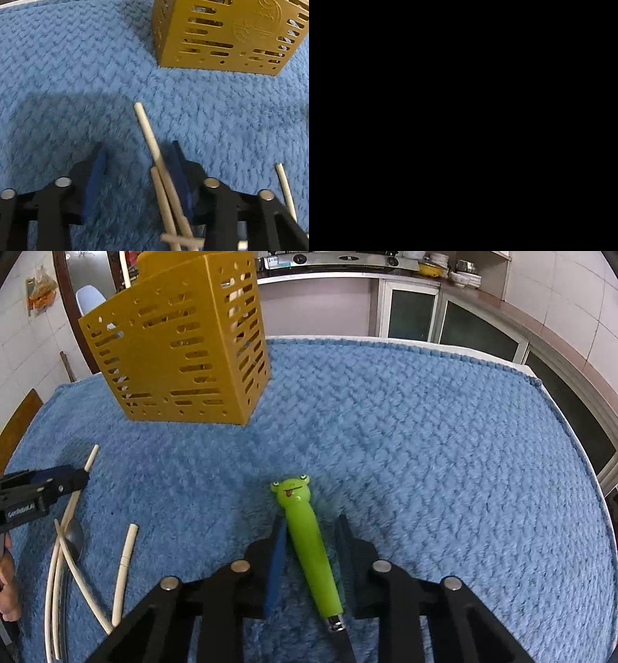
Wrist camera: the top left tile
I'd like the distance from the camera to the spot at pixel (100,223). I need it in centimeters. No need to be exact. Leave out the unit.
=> 11
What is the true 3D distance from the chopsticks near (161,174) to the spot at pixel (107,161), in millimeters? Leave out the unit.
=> 37
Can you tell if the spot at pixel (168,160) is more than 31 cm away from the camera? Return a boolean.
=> false
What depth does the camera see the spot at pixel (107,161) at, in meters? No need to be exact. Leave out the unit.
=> 0.12
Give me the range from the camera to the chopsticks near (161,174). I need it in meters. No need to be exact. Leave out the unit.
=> 0.12
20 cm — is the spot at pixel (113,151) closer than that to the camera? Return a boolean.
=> true
